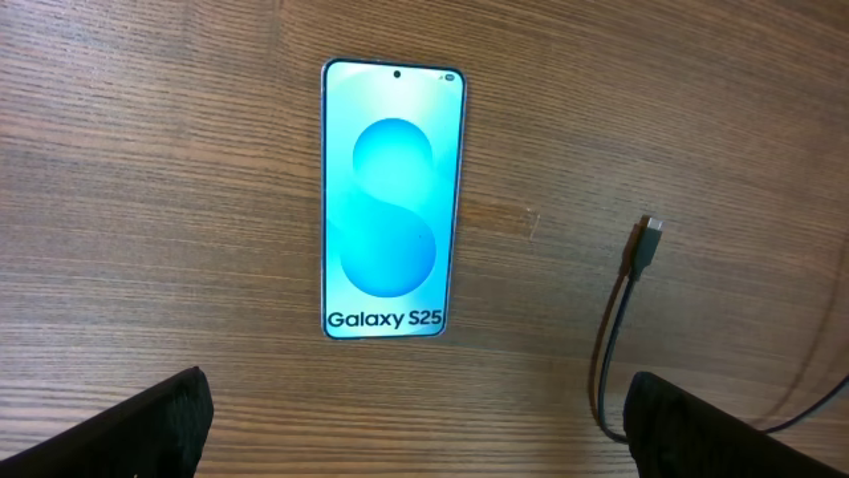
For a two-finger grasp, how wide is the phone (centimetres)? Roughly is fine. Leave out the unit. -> 7
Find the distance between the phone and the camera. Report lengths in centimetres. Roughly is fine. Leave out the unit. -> 21
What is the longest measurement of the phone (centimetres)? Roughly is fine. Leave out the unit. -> 14
